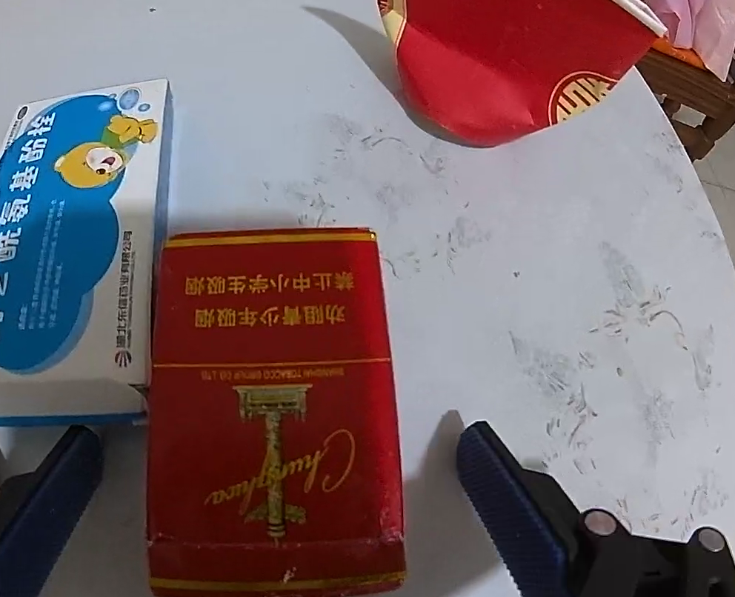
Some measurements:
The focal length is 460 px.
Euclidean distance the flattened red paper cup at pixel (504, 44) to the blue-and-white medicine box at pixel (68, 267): 15 centimeters.
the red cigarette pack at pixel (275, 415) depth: 9 centimeters.
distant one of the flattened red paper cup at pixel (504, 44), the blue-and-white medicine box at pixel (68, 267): The flattened red paper cup.
